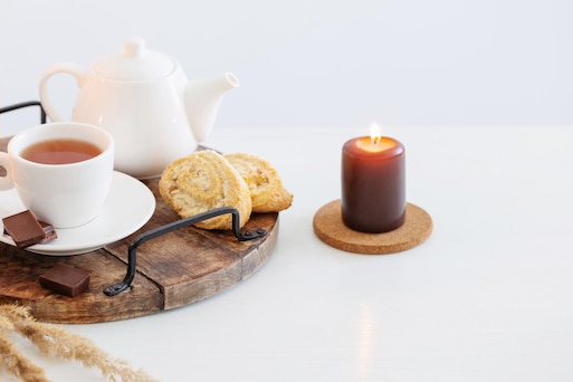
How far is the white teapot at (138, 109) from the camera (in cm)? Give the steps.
Edges: (45, 71), (207, 134)
True size: about 15.3 cm
Size in pixels = sqrt((207 - 45)^2 + (134 - 71)^2) = 174 px
Focal length: about 1570 px
Distance from the camera = focal length * true size / size in pixels = 1570 * 15.3 / 174 = 138.1 cm
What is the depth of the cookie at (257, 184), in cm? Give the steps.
Edges: (247, 153), (277, 212)
True size: about 5.6 cm
Size in pixels = sqrt((277 - 247)^2 + (212 - 153)^2) = 66 px
Distance from the camera = focal length * true size / size in pixels = 1570 * 5.6 / 66 = 133.2 cm
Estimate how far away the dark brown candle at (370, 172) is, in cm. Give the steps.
Edges: (372, 125), (374, 234)
True size: about 9.1 cm
Size in pixels = sqrt((374 - 372)^2 + (234 - 125)^2) = 109 px
Distance from the camera = focal length * true size / size in pixels = 1570 * 9.1 / 109 = 131.1 cm
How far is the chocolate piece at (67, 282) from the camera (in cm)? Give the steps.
Edges: (40, 275), (87, 289)
True size: about 3.8 cm
Size in pixels = sqrt((87 - 40)^2 + (289 - 275)^2) = 49 px
Distance from the camera = focal length * true size / size in pixels = 1570 * 3.8 / 49 = 121.8 cm
